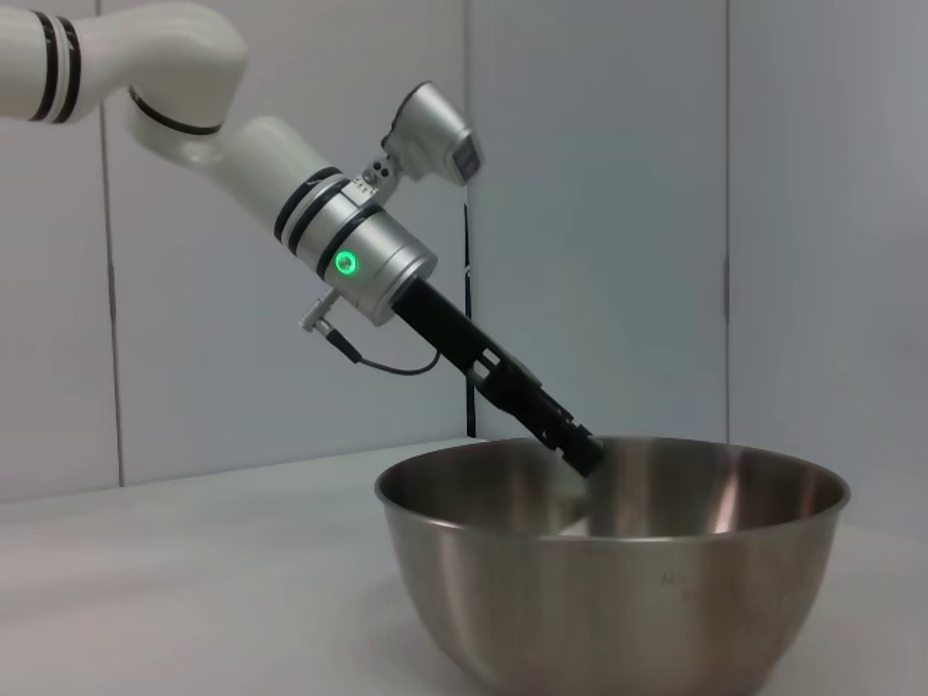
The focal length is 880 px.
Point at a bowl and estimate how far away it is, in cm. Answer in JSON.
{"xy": [624, 582], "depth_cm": 32.6}
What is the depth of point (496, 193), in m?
0.99
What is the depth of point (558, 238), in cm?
90.7
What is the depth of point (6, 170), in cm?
76.6
